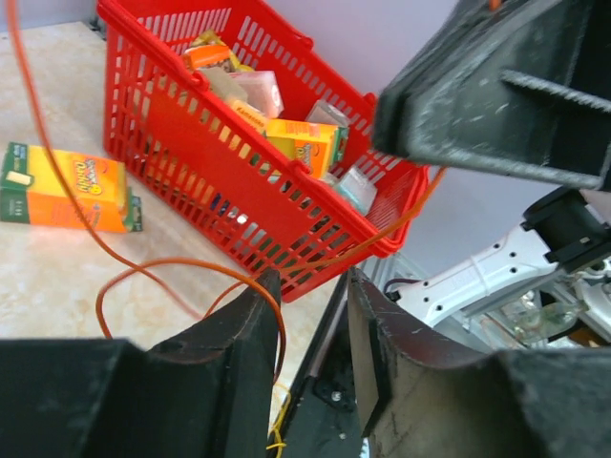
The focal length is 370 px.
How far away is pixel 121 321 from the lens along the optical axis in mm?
452

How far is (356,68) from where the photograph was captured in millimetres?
665

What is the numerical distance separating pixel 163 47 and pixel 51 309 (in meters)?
0.319

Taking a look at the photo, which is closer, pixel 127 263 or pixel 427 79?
pixel 427 79

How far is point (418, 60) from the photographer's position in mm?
88

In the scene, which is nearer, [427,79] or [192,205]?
[427,79]

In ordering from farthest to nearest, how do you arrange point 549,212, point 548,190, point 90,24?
point 90,24 > point 548,190 > point 549,212

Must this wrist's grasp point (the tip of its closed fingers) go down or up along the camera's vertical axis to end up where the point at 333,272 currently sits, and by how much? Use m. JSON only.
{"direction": "down", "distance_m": 0.039}

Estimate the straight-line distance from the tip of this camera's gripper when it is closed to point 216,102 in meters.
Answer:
0.324

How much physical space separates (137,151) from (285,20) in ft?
1.101

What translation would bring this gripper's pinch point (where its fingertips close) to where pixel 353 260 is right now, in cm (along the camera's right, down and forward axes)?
(5.4, 2.0, 32.3)

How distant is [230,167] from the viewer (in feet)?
1.546

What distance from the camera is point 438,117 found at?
3.16 inches

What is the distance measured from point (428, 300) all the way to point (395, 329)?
43.8 centimetres

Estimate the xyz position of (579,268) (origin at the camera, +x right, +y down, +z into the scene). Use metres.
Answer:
(0.312, 0.045, 0.426)

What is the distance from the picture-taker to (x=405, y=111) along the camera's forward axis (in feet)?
0.260

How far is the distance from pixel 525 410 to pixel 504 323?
103.6 cm

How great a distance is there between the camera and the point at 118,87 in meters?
0.479

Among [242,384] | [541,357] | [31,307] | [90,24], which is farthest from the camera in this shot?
[90,24]

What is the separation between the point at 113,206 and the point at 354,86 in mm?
457

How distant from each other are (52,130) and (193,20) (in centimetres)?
26.9

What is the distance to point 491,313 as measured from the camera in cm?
92.1

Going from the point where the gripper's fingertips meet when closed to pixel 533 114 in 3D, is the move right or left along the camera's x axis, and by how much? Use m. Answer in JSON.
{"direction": "right", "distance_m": 0.064}

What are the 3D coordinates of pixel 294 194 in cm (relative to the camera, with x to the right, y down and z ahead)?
(-2.0, -4.4, 46.2)

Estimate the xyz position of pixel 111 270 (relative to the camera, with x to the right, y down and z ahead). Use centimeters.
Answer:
(-25.8, 5.3, 48.0)

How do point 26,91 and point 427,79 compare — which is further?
point 26,91

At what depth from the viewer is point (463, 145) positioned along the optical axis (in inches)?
3.51
